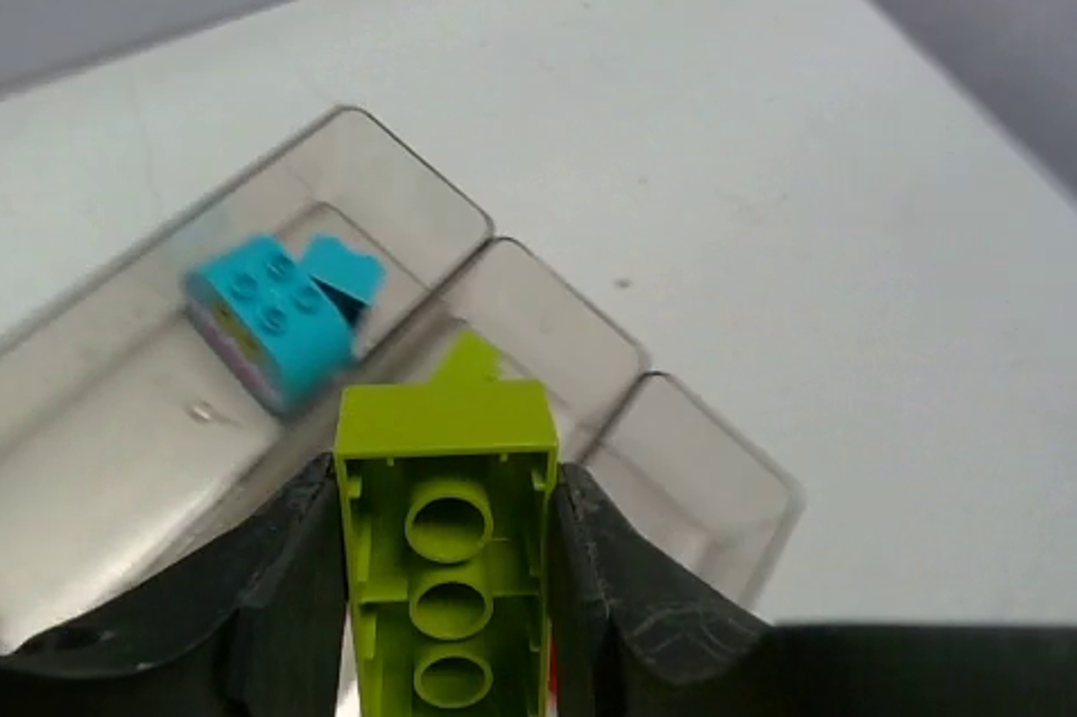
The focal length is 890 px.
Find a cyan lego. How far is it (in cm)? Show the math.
Position in the image: (268, 317)
Opposite edges: (222, 359), (347, 252)
Span in the image = sqrt((347 - 222)**2 + (359 - 252)**2) = 165 px
Real span ~ 6.3 cm
Distance from the camera = focal length * real span / span in the image = 890 * 6.3 / 165 = 34.0 cm
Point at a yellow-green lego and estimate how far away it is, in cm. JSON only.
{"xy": [449, 458], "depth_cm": 13.2}
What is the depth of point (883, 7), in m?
0.715
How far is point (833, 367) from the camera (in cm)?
46.8
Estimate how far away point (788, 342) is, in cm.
46.5
